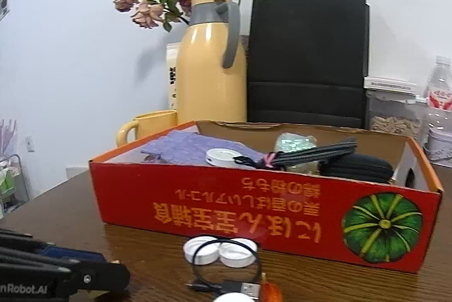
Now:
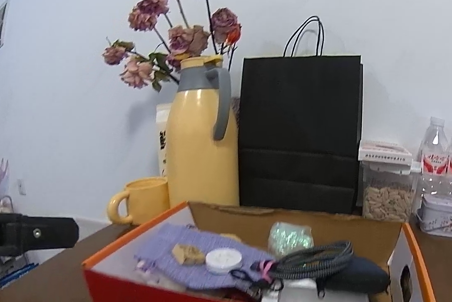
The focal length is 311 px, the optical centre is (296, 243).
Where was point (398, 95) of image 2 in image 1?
[405, 35]
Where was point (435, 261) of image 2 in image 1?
hidden
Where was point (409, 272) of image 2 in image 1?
[414, 174]
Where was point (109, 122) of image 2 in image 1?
[119, 70]
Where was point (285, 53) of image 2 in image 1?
out of view
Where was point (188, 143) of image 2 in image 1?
[197, 71]
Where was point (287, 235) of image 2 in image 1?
[293, 142]
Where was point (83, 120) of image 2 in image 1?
[92, 70]
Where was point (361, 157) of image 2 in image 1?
[367, 85]
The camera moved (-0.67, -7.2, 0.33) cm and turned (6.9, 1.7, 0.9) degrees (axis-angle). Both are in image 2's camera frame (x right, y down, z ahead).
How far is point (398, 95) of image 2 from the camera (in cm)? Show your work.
Same point in image 1: (405, 35)
Lens distortion: too large to triangulate
Estimated depth ~ 60.4 cm
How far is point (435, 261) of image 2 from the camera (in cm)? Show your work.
Same point in image 1: hidden, so can't triangulate
Estimated depth ~ 46.1 cm
